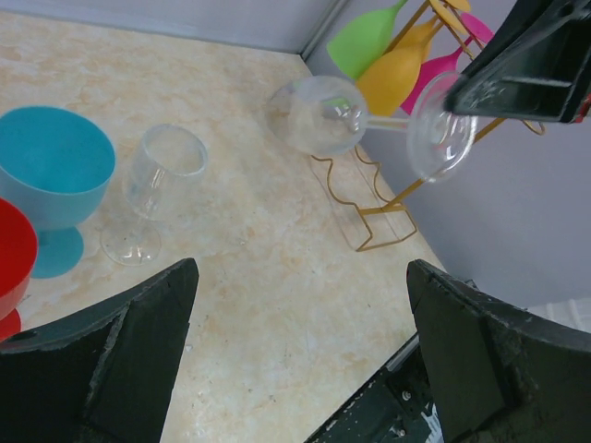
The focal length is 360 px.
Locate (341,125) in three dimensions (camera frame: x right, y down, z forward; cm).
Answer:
(3.2, -7.7, 28.6)

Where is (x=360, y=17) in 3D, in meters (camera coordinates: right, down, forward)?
(0.098, -0.332, 0.579)

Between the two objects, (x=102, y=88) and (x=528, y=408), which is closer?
(x=528, y=408)

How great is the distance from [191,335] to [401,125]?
1.083 ft

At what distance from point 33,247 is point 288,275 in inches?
14.12

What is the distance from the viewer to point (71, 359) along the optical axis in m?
0.07

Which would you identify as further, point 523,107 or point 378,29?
point 378,29

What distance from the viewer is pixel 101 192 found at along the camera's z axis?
11.21 inches

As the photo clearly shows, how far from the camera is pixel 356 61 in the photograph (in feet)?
1.94

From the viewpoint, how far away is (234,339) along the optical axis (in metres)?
0.45

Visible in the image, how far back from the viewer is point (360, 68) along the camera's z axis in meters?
0.59

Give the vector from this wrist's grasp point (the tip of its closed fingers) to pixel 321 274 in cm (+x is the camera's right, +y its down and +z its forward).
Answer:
(3.4, 6.6, 43.7)

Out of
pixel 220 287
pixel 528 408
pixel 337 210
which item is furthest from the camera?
pixel 337 210

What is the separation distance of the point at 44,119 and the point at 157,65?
389 mm

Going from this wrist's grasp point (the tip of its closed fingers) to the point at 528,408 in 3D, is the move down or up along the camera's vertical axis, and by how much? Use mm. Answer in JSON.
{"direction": "down", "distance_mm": 17}

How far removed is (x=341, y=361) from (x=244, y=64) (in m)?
0.63

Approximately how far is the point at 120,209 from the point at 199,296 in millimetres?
148

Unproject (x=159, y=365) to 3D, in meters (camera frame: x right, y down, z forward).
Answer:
(-0.044, 0.044, 0.111)

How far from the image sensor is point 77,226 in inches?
16.24

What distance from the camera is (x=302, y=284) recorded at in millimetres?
555

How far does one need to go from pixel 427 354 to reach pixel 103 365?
3.93 inches

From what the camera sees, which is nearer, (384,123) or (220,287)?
(384,123)

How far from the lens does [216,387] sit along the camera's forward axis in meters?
0.41

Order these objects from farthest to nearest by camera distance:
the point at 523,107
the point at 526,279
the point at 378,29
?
the point at 526,279
the point at 378,29
the point at 523,107

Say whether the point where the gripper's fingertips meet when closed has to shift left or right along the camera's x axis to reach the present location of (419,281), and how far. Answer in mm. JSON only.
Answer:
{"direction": "right", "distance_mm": 43}

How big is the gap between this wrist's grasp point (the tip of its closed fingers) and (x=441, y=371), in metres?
0.06

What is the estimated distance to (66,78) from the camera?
50.6 centimetres
